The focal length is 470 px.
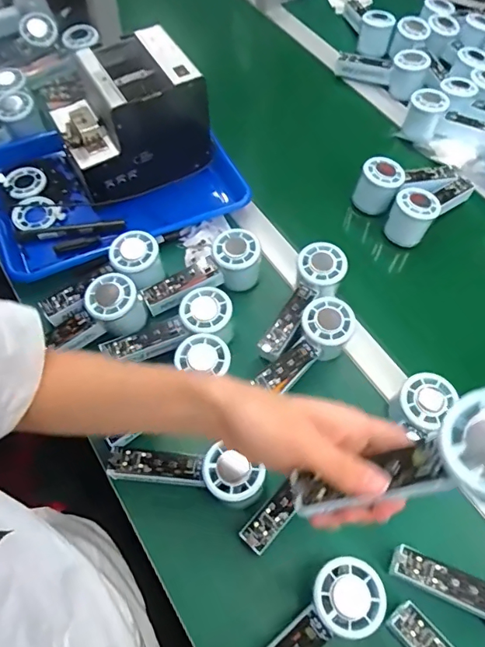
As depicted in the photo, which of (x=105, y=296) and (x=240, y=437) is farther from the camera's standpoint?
(x=105, y=296)

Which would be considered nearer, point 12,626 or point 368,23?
point 12,626

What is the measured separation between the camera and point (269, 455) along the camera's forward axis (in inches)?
11.54

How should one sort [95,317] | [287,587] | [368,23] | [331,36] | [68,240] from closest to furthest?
1. [287,587]
2. [95,317]
3. [68,240]
4. [368,23]
5. [331,36]

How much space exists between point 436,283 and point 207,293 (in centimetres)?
57.3

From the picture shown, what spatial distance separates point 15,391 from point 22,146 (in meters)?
0.483

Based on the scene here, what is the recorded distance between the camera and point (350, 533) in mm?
465

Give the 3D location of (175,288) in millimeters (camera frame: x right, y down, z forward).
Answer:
(-79, -41, 554)

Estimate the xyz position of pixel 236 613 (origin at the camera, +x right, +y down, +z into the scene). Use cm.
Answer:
(-0.5, 27.2, 44.2)

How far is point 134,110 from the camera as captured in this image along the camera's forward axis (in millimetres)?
563

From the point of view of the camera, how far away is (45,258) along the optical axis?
24.34 inches

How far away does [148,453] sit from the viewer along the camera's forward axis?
0.457 m

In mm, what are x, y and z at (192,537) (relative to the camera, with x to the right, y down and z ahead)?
(-50, 213, 468)

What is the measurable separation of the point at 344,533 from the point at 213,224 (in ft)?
1.374

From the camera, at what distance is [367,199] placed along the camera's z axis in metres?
0.665

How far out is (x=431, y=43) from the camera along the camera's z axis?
0.839 m

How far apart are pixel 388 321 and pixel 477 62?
19.01 inches

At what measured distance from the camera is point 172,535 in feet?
1.538

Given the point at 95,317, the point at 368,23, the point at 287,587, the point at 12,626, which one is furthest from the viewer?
the point at 368,23

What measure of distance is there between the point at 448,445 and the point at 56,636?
0.282 m

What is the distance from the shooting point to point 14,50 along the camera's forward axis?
766mm

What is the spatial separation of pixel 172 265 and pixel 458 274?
568 mm

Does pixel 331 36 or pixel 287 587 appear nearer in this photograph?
pixel 287 587
